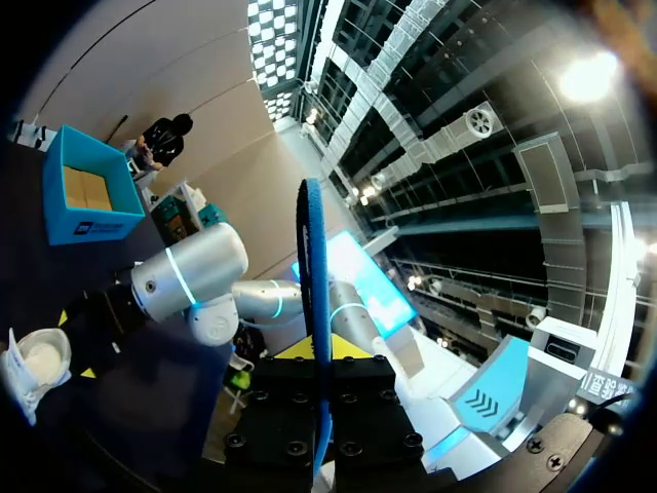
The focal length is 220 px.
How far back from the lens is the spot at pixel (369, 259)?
1.89 m.
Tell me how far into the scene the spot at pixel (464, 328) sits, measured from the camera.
6.37 m.
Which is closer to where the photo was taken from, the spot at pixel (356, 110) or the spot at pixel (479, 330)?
The spot at pixel (356, 110).
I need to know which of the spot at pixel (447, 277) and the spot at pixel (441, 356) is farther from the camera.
The spot at pixel (447, 277).
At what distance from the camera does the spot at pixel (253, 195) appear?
2.28 m.
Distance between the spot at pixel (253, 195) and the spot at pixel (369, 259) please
1.44 m.
